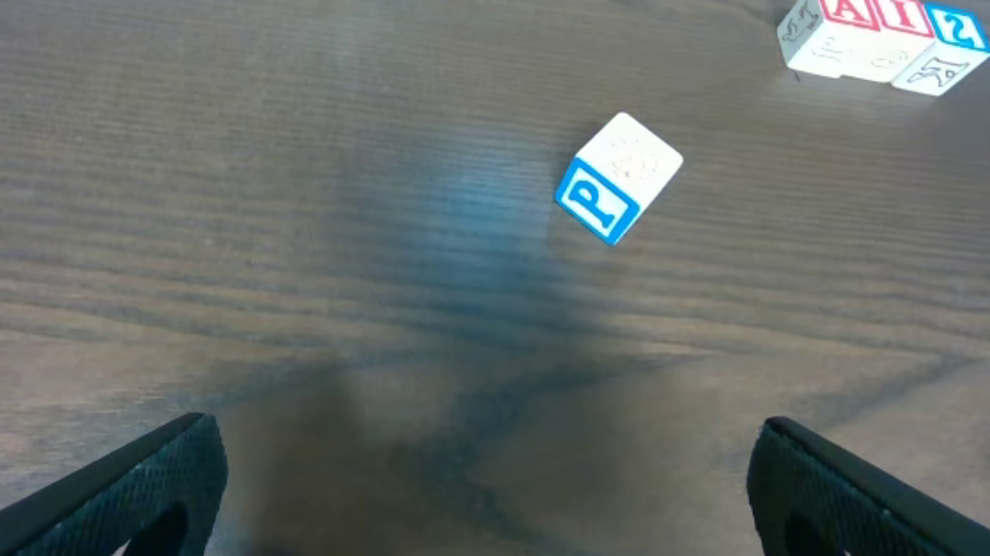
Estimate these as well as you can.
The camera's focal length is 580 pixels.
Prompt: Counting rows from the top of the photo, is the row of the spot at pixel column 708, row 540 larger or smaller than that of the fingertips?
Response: Larger

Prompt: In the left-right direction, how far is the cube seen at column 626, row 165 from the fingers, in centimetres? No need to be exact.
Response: Right: 5 centimetres

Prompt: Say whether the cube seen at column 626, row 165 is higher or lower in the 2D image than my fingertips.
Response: Higher

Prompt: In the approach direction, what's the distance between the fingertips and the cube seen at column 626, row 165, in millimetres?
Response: ~122 millimetres

